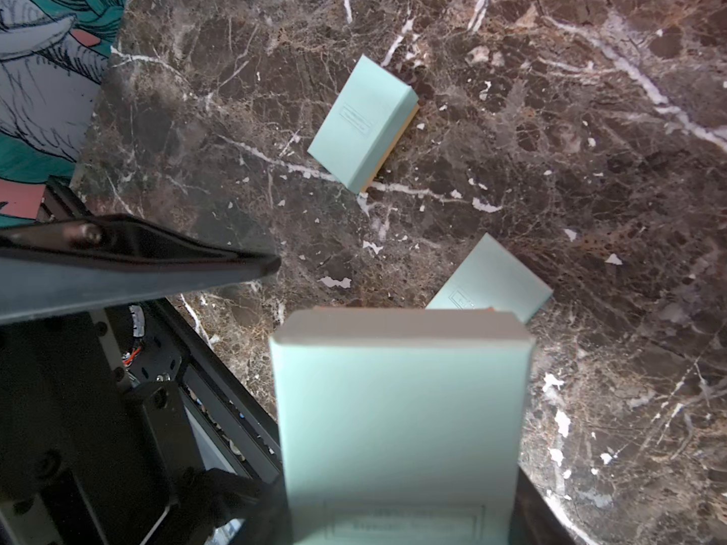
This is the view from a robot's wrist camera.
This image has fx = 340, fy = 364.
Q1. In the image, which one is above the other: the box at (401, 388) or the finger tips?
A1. The box at (401, 388).

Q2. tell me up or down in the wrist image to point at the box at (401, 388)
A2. Up.

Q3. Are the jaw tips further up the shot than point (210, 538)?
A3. Yes.

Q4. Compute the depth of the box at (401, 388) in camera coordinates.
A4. 0.068m.

